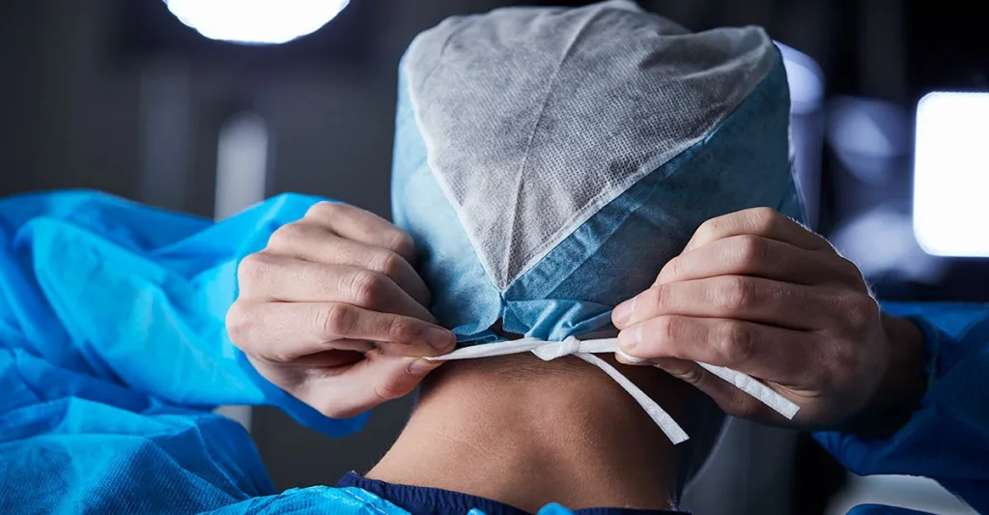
**Question:** If you measured straight from the white fabric tie at (x=622, y=381) to pixel (x=39, y=259) with a ruler, what would you get?
A: 9 inches B: 32 inches C: 14 inches D: 21 inches
**Answer:** C

**Question:** How far from pixel (x=442, y=223) is pixel (x=762, y=82)?
A: 7 inches B: 13 inches C: 26 inches
**Answer:** A

**Question:** Estimate the camera's range to the white fabric tie at (x=622, y=381).
A: 24 inches B: 4 inches C: 8 inches D: 14 inches
**Answer:** A

**Question:** Along the viewing direction, how far away is pixel (x=39, y=259)?
A: 59 inches B: 31 inches
**Answer:** B

